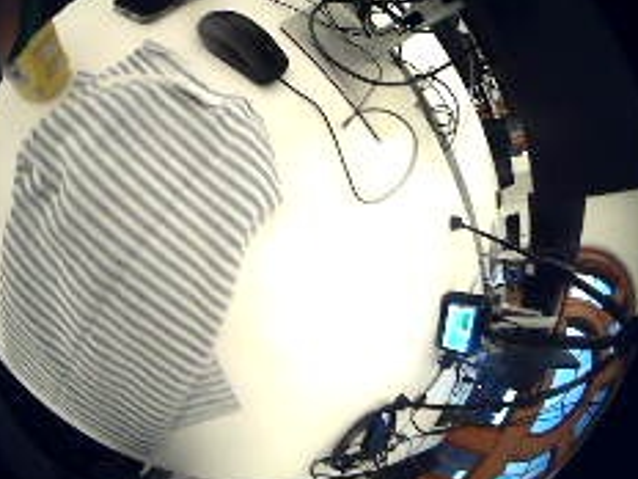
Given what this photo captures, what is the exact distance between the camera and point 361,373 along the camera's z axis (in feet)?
0.960

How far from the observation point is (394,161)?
1.020 ft

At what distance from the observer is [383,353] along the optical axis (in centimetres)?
32.3

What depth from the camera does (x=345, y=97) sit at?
24.8 cm

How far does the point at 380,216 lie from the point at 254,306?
20.5 centimetres

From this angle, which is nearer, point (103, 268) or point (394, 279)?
point (103, 268)

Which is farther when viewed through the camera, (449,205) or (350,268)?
(449,205)

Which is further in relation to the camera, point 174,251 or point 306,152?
point 306,152

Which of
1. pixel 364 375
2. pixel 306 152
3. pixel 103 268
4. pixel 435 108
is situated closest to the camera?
pixel 103 268

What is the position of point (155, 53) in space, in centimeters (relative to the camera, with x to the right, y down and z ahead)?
(-14.7, -17.4, 10.5)

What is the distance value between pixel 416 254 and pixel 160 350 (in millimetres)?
382

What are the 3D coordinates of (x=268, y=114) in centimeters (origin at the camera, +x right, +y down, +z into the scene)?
(-5.1, -13.4, 19.2)

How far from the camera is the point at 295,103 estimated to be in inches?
8.25

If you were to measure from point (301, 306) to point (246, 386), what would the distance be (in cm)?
10.7

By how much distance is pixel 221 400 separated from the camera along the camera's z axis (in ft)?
0.545

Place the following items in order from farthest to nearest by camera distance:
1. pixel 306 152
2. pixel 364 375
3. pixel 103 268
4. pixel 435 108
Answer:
pixel 435 108, pixel 364 375, pixel 306 152, pixel 103 268

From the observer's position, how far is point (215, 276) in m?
0.156

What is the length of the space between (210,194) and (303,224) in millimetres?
103

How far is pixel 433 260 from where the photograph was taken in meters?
0.403

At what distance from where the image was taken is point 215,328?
0.514ft

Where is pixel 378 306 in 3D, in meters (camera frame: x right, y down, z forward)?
(0.088, 0.099, 0.300)

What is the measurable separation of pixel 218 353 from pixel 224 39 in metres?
0.317

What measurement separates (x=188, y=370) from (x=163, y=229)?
5.00 inches
